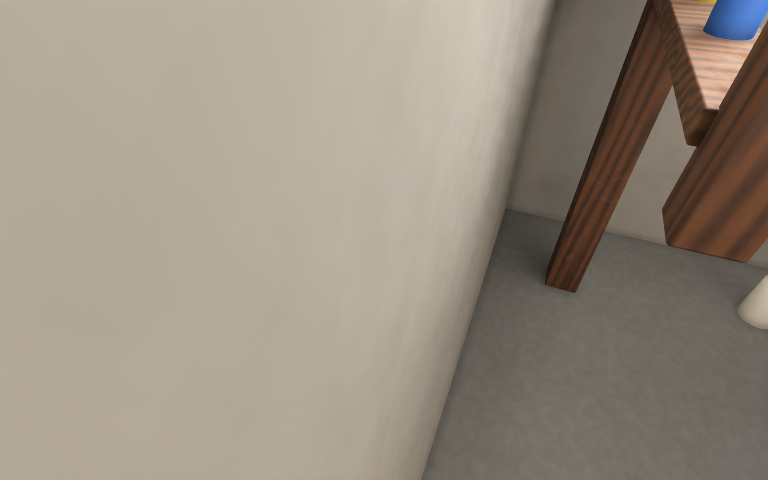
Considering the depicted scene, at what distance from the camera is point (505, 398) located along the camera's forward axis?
1926 millimetres

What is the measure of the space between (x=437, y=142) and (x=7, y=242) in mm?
361

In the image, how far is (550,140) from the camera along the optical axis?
8.273ft

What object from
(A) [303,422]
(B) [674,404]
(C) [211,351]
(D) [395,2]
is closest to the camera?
(C) [211,351]

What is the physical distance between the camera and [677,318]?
7.387 ft

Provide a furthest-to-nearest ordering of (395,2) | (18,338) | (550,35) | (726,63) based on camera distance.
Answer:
1. (550,35)
2. (726,63)
3. (395,2)
4. (18,338)

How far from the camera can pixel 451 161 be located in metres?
0.504

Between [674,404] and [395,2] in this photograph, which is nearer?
[395,2]

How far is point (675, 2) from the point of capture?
116.9cm

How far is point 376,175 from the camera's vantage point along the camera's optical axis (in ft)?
0.878

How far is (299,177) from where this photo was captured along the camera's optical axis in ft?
0.584

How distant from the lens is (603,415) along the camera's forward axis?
73.55 inches

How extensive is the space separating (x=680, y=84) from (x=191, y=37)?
3.409 feet

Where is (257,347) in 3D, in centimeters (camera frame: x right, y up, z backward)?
(-5.4, -4.6, -18.1)

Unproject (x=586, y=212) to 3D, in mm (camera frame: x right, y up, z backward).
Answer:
(966, 131, -2031)

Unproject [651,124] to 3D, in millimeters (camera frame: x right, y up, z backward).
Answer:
(1057, 456, -1681)

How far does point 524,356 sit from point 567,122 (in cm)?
133.0

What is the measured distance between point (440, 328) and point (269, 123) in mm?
781

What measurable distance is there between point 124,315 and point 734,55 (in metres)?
1.163

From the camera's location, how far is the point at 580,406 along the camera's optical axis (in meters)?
1.898

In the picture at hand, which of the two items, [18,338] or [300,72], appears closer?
[18,338]

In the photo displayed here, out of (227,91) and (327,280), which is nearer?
(227,91)

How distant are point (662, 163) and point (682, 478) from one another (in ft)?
5.159
